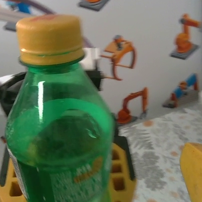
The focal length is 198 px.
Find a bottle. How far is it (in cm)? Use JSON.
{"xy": [60, 132], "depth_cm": 8.9}
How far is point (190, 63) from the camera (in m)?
0.833
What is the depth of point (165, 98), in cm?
88.7
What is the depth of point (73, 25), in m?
0.086
